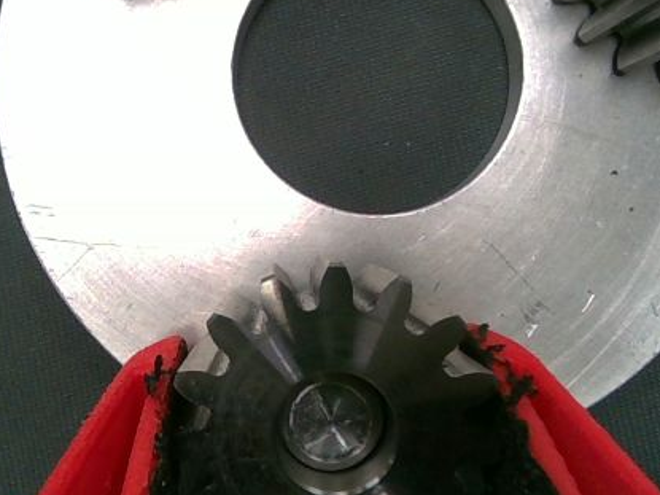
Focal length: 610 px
Q: What's the z-distance of the surface at (x=656, y=74) from the camera?
a: 2.5 in
b: 4.3 in
A: b: 4.3 in
Q: What's the z-distance of the surface at (x=142, y=120) from the camera?
a: 2.6 in
b: 4.2 in
A: b: 4.2 in
Q: What's the z-distance of the steel spur gear at pixel (x=312, y=355) from the camera?
a: 6.2 in
b: 3.1 in
A: b: 3.1 in
